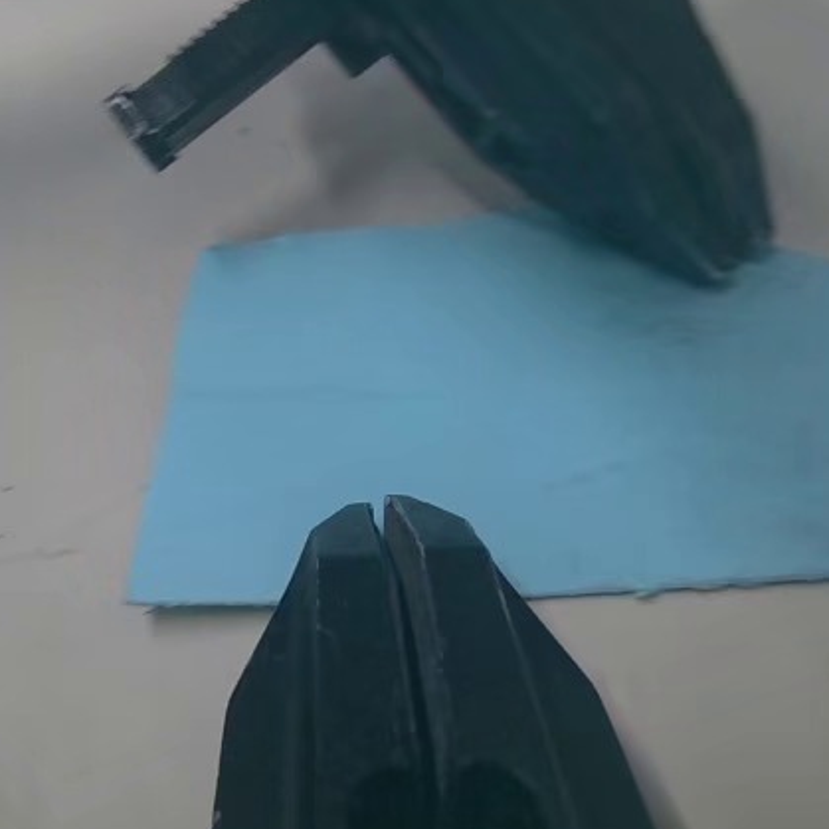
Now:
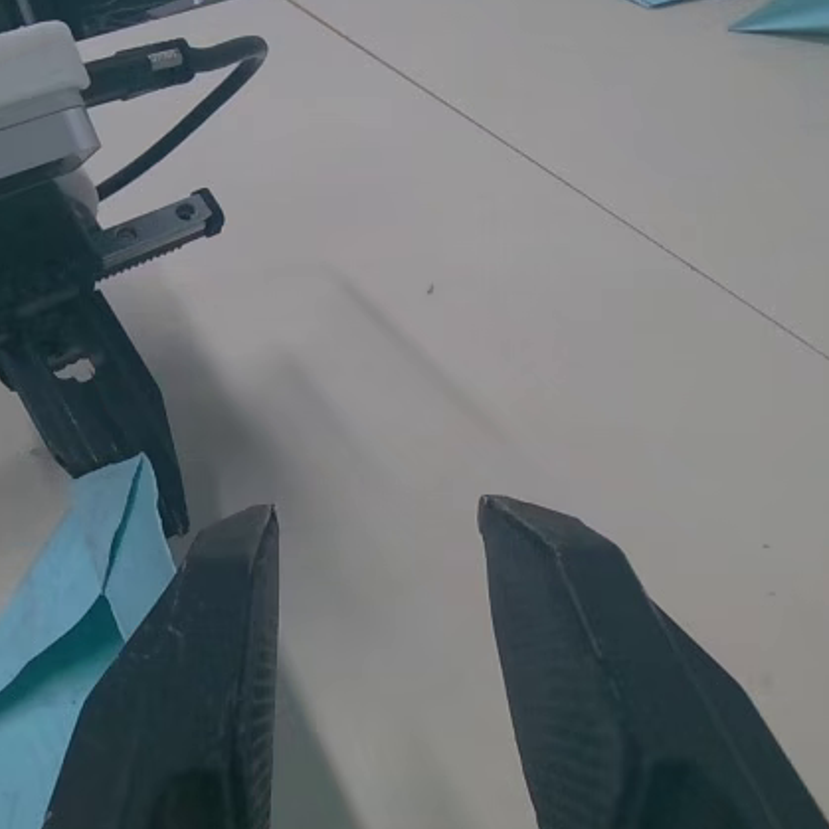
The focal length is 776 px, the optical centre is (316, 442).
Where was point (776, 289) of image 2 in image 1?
out of view
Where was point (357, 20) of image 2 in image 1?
out of view
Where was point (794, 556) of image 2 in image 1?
out of view
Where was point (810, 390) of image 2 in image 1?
out of view
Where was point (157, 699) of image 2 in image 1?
on the gripper
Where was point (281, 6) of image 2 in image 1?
out of view
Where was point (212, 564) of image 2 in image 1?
on the gripper
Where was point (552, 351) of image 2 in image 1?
out of view
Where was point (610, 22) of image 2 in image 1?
out of view
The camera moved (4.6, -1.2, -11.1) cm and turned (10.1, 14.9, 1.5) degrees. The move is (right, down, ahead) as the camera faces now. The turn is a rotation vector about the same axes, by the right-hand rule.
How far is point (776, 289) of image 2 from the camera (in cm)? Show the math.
Match in image 1: out of view, so can't triangulate
Depth ≈ 27.7 cm
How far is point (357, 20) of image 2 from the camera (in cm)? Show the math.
Match in image 1: out of view, so can't triangulate
Depth ≈ 52.2 cm
